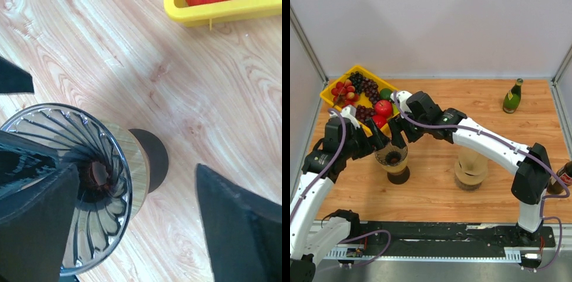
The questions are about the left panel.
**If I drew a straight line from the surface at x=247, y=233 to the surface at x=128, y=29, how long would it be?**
roughly 13.2 inches

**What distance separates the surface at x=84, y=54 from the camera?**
roughly 14.6 inches

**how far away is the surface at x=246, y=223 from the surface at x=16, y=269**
roughly 2.9 inches

